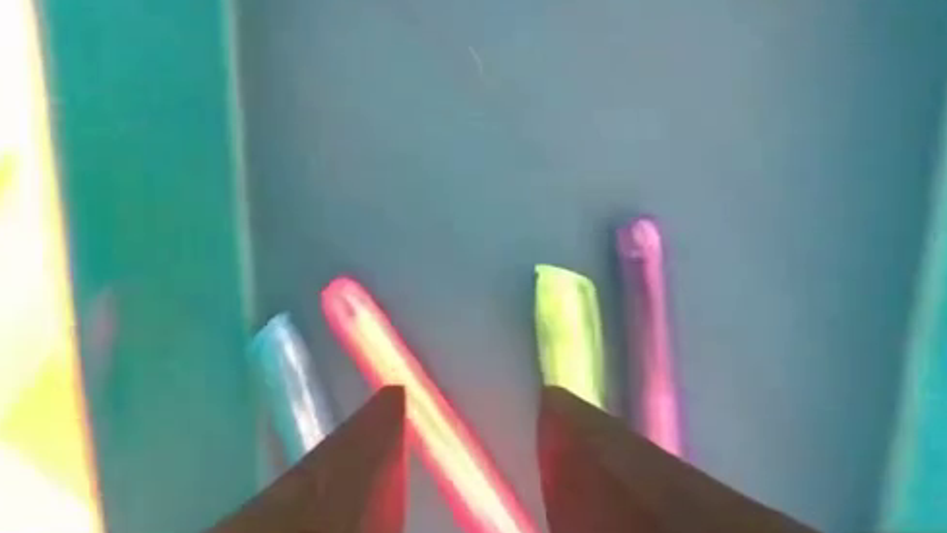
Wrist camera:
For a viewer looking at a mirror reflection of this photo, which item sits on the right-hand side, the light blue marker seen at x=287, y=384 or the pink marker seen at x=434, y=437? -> the light blue marker
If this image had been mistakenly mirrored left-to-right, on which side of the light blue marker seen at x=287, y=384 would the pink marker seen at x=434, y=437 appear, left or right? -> left
